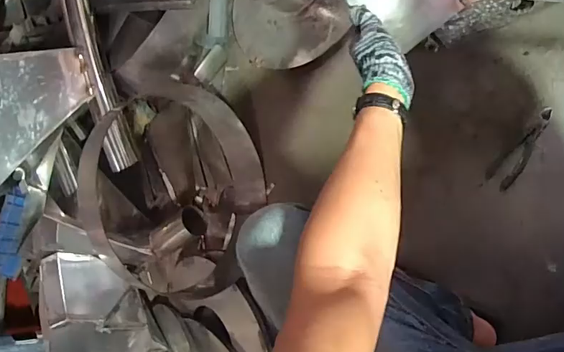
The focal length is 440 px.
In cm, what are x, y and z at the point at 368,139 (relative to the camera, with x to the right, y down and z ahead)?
(9.7, -4.1, 48.4)

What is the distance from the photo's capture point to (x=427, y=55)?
0.82m

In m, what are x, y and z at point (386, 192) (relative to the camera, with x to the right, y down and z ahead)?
(0.111, 0.018, 0.460)

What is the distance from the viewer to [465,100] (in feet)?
2.53

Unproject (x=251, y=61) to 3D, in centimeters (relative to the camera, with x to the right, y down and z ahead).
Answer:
(-8.8, -28.4, 110.8)

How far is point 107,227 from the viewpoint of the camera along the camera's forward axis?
4.871 ft

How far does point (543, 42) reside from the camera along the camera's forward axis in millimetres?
679

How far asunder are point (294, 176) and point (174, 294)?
1.776 ft

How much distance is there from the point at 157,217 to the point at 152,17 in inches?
22.89

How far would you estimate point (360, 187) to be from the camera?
451mm

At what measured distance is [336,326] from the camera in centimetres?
34.0

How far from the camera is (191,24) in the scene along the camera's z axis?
3.500 feet

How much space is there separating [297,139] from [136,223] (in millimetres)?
680

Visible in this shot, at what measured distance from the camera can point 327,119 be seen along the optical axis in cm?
96.2

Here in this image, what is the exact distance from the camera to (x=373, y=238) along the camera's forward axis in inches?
16.94
